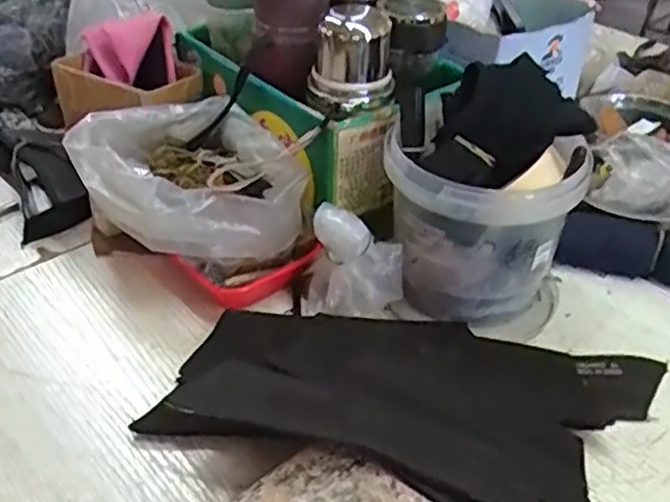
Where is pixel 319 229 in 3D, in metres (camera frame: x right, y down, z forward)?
(-0.012, -0.017, 0.562)

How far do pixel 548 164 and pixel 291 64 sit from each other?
24.6cm

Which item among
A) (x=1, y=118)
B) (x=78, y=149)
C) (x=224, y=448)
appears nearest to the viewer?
(x=224, y=448)

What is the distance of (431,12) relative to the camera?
61.0 centimetres

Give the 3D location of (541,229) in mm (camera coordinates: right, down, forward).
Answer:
(156, -16, 525)

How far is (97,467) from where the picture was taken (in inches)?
18.79

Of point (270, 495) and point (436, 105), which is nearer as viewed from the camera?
point (270, 495)

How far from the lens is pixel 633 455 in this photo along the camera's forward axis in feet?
1.60

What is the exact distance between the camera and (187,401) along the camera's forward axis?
420mm

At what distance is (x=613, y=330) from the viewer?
59.1cm

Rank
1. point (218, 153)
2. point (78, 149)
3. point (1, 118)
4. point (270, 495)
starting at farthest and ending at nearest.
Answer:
point (1, 118) → point (218, 153) → point (78, 149) → point (270, 495)

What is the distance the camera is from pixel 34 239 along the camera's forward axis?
67.9 cm

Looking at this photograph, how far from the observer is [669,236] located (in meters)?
0.63

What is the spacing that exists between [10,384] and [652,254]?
56.0cm

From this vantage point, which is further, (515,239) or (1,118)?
(1,118)

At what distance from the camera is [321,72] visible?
60.6 centimetres

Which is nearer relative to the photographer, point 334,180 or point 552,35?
point 334,180

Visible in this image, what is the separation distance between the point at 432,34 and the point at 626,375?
1.077 feet

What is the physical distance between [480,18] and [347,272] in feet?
1.00

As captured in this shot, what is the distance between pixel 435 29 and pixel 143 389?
39.0cm

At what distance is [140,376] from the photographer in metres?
0.55

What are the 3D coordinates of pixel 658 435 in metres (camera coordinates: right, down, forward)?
(0.233, 0.133, 0.502)

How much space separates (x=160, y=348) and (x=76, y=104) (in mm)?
287
